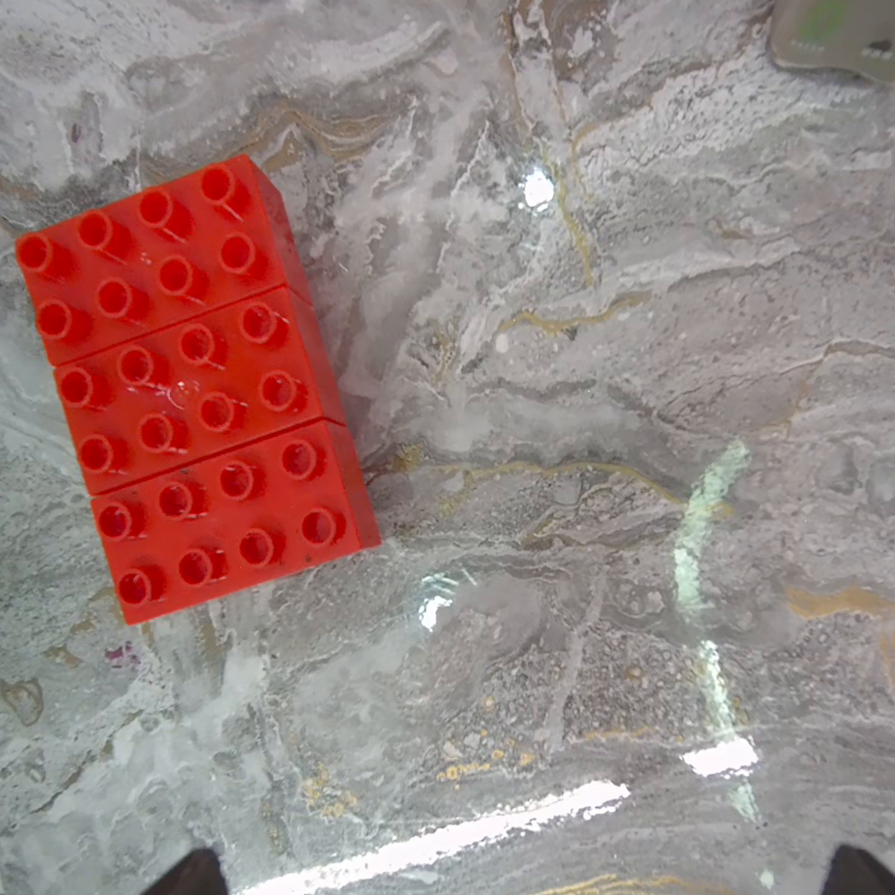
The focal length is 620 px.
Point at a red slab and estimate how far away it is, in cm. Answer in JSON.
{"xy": [264, 511], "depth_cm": 15.6}
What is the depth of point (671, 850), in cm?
19.1
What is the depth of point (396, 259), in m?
0.190
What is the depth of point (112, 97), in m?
0.193
